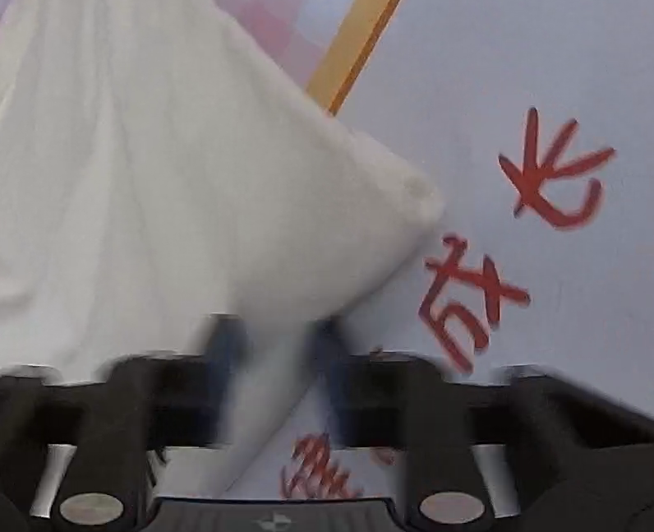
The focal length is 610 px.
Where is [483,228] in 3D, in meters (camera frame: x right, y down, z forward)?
(0.039, -0.009, 0.148)

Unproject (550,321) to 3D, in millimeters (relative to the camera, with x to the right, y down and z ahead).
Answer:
(52, 14, 138)

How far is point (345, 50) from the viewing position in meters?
0.17

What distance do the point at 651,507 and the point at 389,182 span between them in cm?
10.2

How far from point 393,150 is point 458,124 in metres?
0.02

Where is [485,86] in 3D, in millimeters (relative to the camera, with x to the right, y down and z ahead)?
(40, -44, 146)

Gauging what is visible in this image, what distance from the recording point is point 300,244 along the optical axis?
0.15 metres

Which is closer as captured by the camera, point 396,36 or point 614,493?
point 614,493

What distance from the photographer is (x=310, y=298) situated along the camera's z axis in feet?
0.48

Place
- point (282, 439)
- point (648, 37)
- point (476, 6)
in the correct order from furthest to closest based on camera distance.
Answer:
point (282, 439), point (476, 6), point (648, 37)

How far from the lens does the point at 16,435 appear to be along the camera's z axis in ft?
0.23

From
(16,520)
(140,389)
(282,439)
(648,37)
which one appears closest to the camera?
(16,520)

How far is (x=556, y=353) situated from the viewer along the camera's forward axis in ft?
0.45

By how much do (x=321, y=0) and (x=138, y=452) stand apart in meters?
0.15

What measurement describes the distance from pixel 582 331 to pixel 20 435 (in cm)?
11.6

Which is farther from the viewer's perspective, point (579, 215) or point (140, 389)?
point (579, 215)

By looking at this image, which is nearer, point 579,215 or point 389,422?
point 389,422

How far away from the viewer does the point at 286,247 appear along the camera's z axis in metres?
0.15

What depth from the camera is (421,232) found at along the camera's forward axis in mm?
148

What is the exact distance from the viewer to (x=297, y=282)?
147mm

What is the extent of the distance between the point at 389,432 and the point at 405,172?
0.07 m

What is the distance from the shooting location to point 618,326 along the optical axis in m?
0.13

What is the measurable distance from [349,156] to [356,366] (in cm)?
5.8
